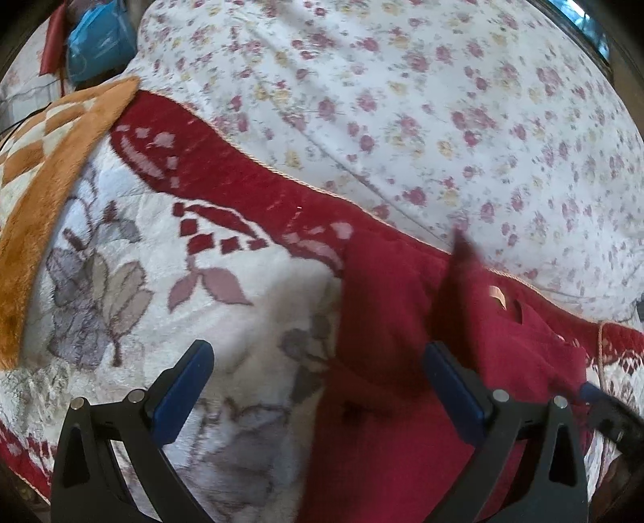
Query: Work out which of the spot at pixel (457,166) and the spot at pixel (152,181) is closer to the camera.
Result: the spot at pixel (152,181)
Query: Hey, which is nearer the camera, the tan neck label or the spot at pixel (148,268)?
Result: the spot at pixel (148,268)
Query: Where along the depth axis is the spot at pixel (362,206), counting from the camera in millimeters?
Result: 327mm
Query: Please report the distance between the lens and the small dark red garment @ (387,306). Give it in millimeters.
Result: 171mm
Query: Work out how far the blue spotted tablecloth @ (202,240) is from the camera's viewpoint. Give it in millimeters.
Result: blue spotted tablecloth not found
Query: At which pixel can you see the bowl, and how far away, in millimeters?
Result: not visible
